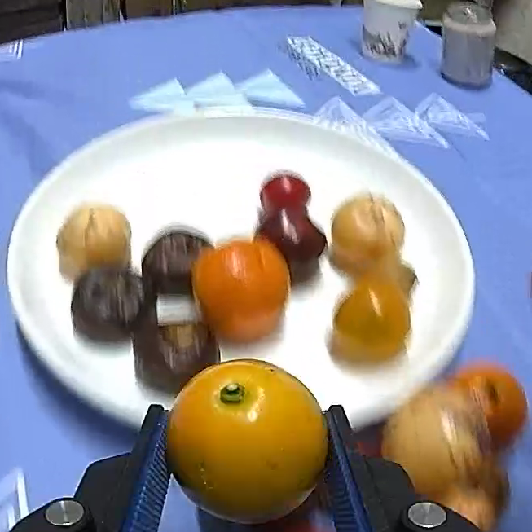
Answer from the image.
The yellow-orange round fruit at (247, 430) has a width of 35 mm.
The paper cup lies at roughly 497 mm from the camera.
